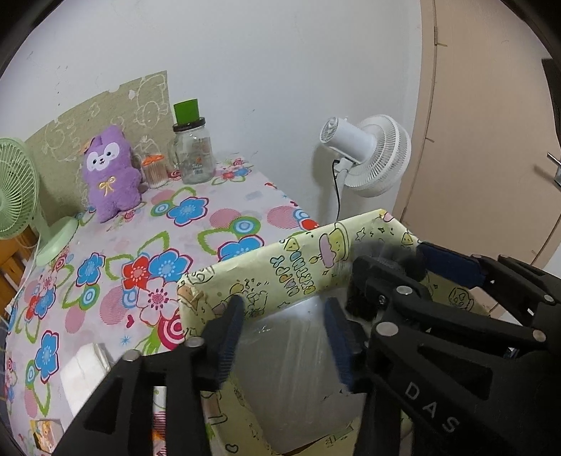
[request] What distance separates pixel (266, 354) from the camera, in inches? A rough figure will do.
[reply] The depth is 7 in.
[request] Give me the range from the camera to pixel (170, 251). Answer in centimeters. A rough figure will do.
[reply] That's 30 cm.
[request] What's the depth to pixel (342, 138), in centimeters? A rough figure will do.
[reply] It's 57 cm away.
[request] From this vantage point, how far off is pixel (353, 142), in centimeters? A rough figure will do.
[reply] I'd estimate 58 cm.
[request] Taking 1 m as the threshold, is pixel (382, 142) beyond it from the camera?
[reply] no
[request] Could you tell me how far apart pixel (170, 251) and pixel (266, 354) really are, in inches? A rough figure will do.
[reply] approx 8 in
